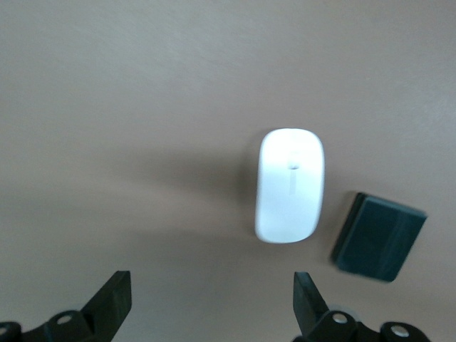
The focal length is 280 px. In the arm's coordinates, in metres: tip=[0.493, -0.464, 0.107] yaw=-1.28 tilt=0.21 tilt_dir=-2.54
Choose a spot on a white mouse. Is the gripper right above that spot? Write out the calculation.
White mouse: pixel (292, 157)
Spot straight below the gripper: (211, 206)
Offset right in the image ~ 0.068 m
Offset up in the image ~ 0.054 m
Image right, in the arm's axes = (cos(yaw), sin(yaw)) = (cos(-1.28), sin(-1.28)) = (0.287, -0.958)
Image up, in the arm's axes = (-sin(yaw), cos(yaw)) = (0.958, 0.287)
Move = offset right * image right + offset up * image up = 0.068 * (0.287, -0.958) + 0.054 * (0.958, 0.287) = (0.071, -0.050) m
New position = tip + move = (0.493, -0.464) + (0.071, -0.050) = (0.564, -0.514) m
Length of the move = sqrt(0.071**2 + (-0.050)**2) = 0.087 m
Lined up (within 0.02 m)? 0.087 >= 0.02, so no
